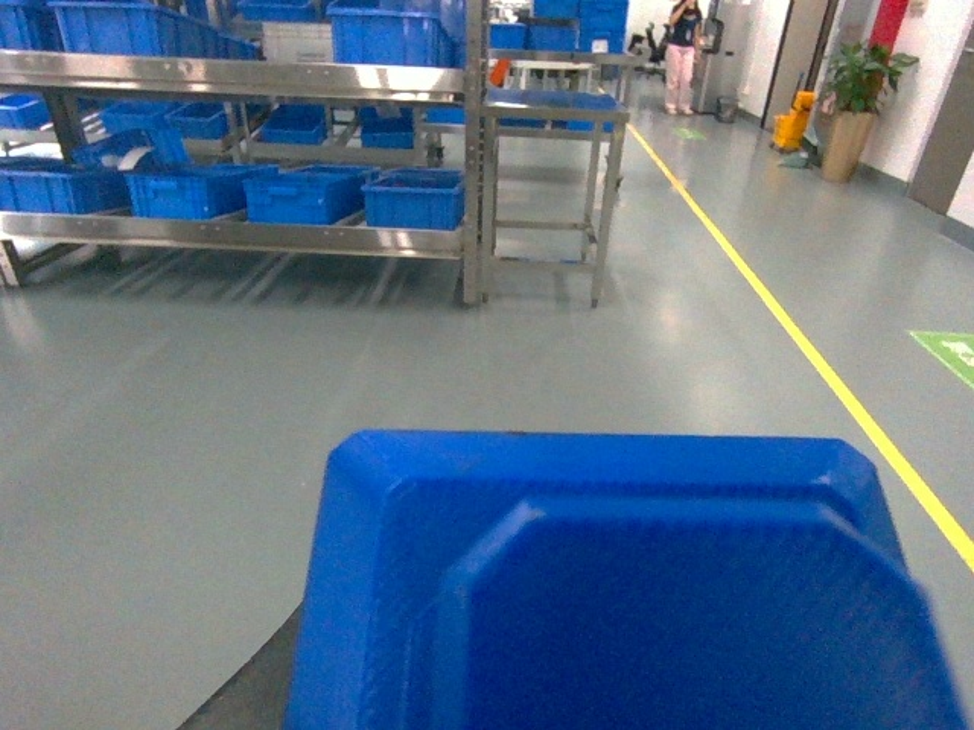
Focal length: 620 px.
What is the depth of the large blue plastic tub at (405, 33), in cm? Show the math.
Real span: about 35.6 cm
Edge pixels: (334, 33), (445, 33)
Apparent span = 445 - 334 = 111 px
Distance from the camera = focal length * real span / apparent span = 620 * 35.6 / 111 = 198.8 cm
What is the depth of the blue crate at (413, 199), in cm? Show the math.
Real span: about 35.6 cm
Edge pixels: (366, 199), (463, 199)
Apparent span = 463 - 366 = 97 px
Distance from the camera = focal length * real span / apparent span = 620 * 35.6 / 97 = 227.5 cm
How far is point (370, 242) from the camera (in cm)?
228.2
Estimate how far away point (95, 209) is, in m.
2.34
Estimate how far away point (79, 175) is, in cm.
224.1
